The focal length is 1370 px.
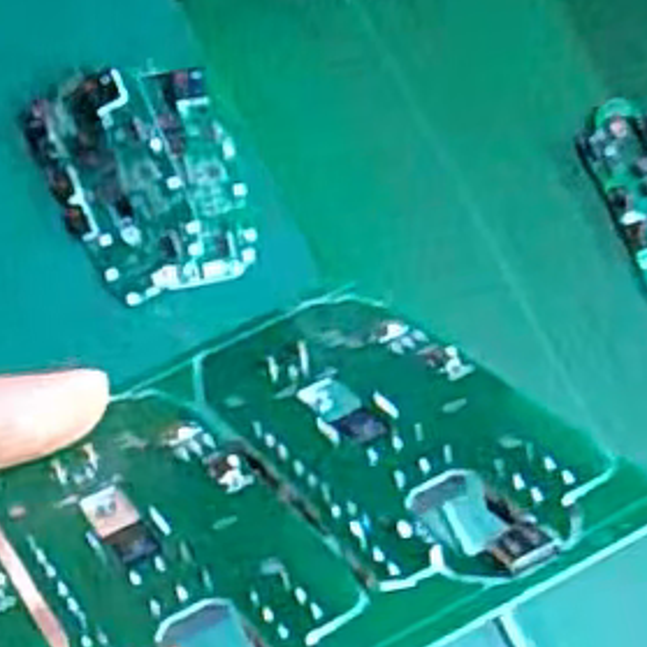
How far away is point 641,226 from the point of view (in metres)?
0.57

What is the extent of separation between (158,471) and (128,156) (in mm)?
290

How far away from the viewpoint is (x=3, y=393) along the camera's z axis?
0.864ft

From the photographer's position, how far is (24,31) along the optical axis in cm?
56.7

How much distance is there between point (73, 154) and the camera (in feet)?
1.74

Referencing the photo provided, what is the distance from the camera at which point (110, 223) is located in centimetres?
52.5

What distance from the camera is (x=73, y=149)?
53.1 cm

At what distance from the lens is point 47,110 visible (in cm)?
53.0

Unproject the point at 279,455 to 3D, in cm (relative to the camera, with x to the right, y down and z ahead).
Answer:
(-0.8, 2.5, 25.4)

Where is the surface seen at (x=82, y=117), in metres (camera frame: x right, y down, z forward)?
(-0.093, -0.079, 0.531)

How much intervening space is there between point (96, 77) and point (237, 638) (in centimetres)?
36.0

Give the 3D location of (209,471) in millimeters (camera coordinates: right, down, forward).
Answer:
(-21, 28, 253)

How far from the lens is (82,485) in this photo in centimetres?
25.8

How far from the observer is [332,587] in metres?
0.22
